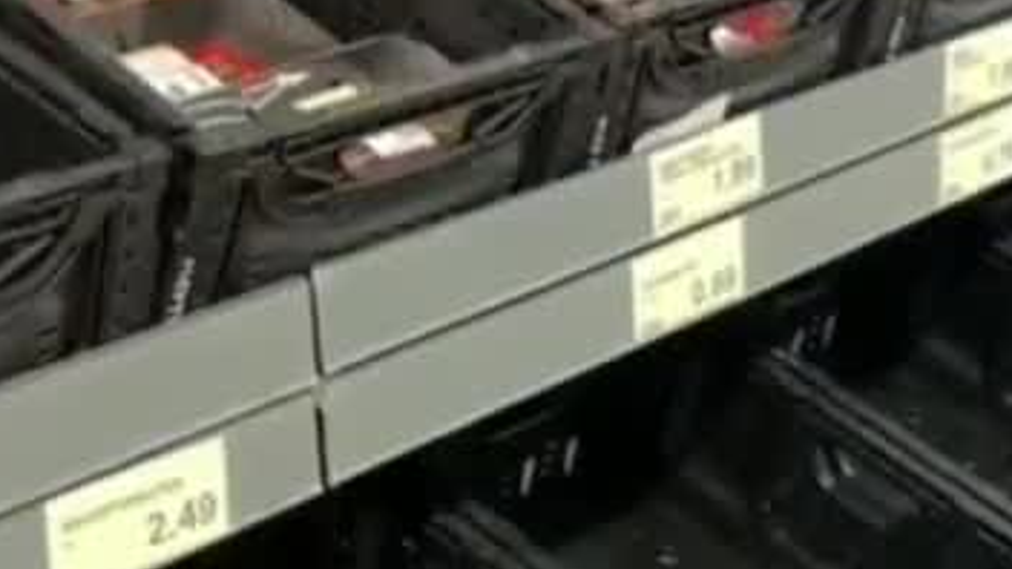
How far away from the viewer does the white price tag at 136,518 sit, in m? 1.9
